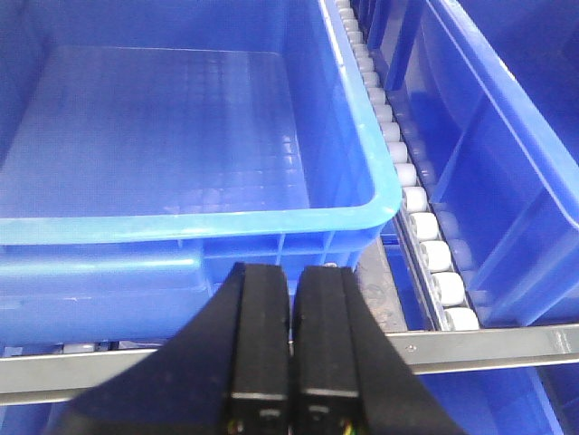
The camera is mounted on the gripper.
Distance from camera: which is greater, the spot at x=147, y=407 or the spot at x=418, y=140? the spot at x=418, y=140
Quick sanity check: the spot at x=117, y=111 more than 400 mm out from the camera? yes
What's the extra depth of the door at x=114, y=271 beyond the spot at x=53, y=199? This image doesn't seem to have a door in it.
